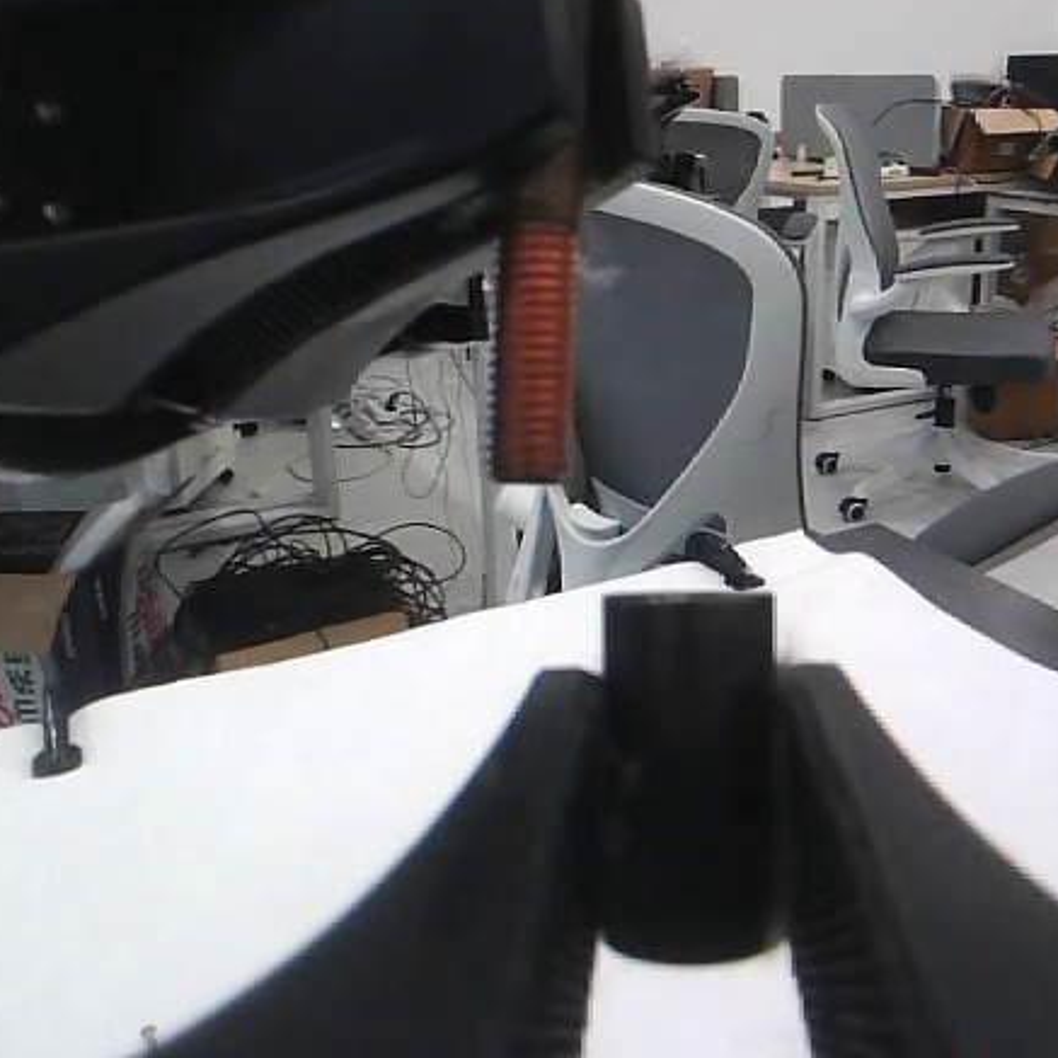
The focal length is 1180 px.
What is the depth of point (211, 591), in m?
2.013
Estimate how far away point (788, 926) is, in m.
0.108
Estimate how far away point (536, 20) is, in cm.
11.7
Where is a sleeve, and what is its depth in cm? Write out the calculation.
Position in the image: (686, 635)
Opposite edges: (690, 594), (690, 964)
Size in the image = 964 - 594 = 370 px
True size: about 3.2 cm
Depth = focal length * true size / size in the image = 1180 * 3.2 / 370 = 10.2 cm
